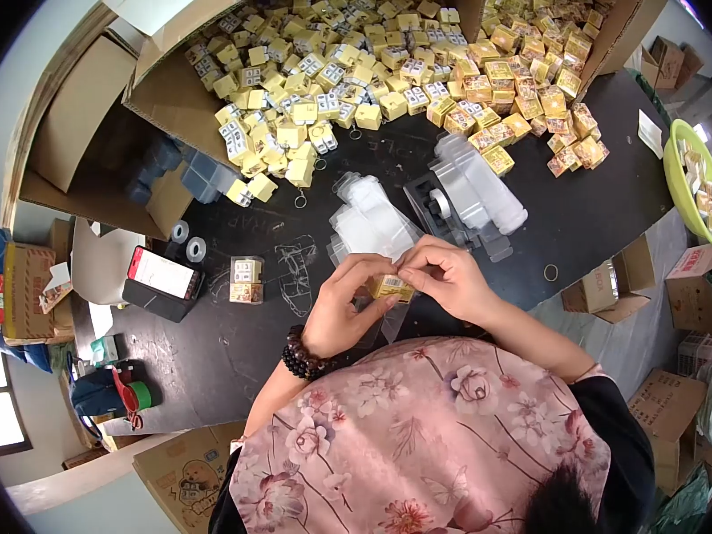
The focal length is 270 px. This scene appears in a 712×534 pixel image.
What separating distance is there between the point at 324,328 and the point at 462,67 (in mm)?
512

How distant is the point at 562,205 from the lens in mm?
417

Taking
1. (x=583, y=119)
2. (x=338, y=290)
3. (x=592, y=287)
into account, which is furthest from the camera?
(x=592, y=287)

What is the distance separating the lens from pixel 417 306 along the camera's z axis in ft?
1.480

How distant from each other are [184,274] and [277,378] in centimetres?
35.8

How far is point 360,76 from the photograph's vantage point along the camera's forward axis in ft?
1.471

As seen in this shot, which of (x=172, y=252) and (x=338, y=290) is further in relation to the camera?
(x=172, y=252)

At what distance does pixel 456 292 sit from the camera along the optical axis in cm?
28.0

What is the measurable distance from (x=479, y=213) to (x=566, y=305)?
82.9 cm

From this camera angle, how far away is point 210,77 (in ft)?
1.423

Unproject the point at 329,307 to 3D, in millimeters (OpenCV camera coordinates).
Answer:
(-28, 43, 291)

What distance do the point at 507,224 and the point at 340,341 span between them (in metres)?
0.323

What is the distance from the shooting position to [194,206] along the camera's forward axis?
0.601 meters

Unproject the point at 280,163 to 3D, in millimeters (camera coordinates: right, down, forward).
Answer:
(-149, -202, 493)

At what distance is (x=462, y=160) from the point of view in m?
0.422

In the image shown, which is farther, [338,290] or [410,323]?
[410,323]

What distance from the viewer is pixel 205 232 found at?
57.2 cm

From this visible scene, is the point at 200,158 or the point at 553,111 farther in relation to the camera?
the point at 200,158

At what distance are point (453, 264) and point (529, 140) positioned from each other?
39.8 centimetres

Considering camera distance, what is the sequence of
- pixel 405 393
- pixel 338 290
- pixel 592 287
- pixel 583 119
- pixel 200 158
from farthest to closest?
pixel 592 287 > pixel 200 158 > pixel 583 119 > pixel 338 290 > pixel 405 393

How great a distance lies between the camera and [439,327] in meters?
0.456

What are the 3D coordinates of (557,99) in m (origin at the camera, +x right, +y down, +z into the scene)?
(0.370, -0.316, 0.330)

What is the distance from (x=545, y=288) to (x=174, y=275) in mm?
742
